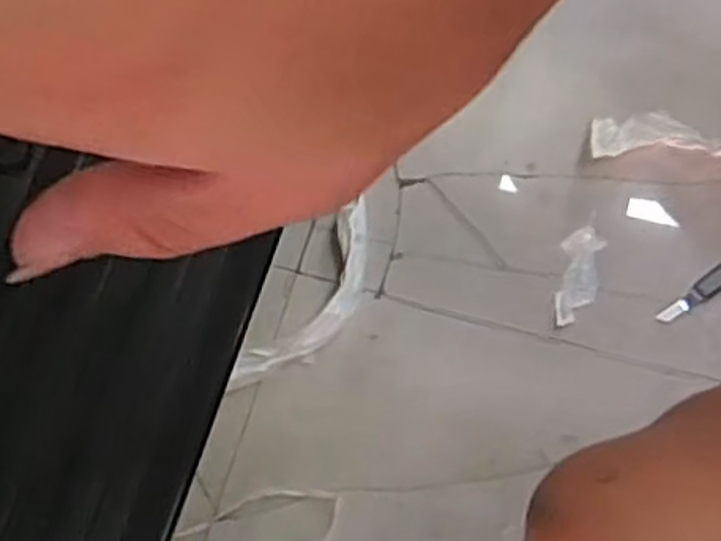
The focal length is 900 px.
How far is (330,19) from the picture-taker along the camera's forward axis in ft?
0.46

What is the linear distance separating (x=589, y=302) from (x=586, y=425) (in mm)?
102

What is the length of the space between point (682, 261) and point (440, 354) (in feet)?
0.72

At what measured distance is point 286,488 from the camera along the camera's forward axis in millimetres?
728

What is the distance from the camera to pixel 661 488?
1.336 feet

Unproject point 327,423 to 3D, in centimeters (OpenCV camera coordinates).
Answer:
(-2.6, 12.4, 73.4)

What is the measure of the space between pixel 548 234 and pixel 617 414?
166 millimetres

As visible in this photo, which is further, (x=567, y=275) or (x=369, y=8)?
(x=567, y=275)

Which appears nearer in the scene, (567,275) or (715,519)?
(715,519)

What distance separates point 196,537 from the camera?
0.72m

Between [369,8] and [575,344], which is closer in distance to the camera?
[369,8]

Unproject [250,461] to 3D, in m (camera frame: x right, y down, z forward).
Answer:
(-0.088, 0.154, 0.731)

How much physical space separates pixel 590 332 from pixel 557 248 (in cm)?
8.3

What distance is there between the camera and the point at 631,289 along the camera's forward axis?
0.74 metres

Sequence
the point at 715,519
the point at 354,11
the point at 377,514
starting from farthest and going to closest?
1. the point at 377,514
2. the point at 715,519
3. the point at 354,11

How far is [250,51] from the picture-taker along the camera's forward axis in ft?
0.45

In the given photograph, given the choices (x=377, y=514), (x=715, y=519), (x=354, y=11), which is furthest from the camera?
(x=377, y=514)

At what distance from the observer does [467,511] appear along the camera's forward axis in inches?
28.04

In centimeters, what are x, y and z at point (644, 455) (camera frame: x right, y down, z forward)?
(13.8, 8.9, 42.6)

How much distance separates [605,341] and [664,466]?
0.31 metres

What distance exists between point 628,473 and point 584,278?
1.144 ft

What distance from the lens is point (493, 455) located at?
72.0 cm

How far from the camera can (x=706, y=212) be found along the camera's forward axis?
0.75 m
